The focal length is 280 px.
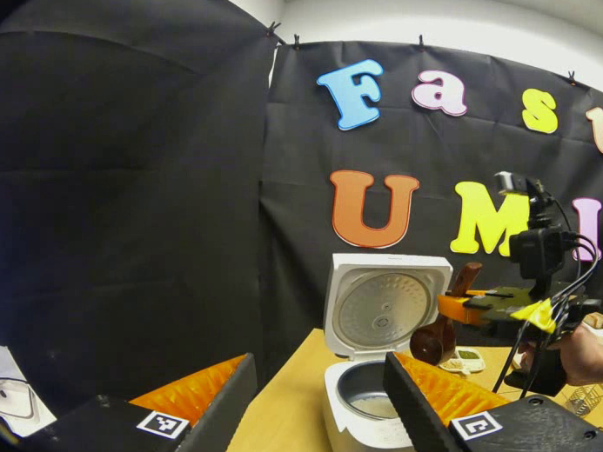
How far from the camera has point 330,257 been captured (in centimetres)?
98.1

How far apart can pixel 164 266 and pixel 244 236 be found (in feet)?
1.068

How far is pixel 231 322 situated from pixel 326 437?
61.6 cm

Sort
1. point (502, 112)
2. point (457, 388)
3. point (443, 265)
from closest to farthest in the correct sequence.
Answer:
point (457, 388) → point (443, 265) → point (502, 112)

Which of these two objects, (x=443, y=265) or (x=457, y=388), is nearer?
(x=457, y=388)

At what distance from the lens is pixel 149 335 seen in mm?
643

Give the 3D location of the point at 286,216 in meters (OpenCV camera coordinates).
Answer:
(-0.054, -0.041, 0.997)

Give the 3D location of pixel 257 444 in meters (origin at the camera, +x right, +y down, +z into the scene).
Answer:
(-0.094, 0.440, 0.345)

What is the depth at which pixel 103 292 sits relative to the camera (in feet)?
1.779

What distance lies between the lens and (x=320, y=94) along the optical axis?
0.962m

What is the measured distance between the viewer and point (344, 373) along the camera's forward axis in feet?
1.462

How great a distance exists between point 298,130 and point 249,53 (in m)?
0.404

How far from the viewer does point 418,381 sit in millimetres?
100

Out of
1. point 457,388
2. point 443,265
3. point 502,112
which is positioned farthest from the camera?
point 502,112

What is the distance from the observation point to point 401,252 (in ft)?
3.018

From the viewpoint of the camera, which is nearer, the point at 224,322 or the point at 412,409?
the point at 412,409

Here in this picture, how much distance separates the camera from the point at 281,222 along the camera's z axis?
1.000 m

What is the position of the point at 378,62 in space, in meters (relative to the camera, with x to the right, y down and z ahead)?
(0.281, -0.740, 0.886)

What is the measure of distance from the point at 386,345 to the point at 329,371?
13.7 cm

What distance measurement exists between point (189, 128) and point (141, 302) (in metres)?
0.560

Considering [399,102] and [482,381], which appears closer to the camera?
[482,381]

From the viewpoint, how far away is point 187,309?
762 millimetres

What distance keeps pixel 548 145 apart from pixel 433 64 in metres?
0.579
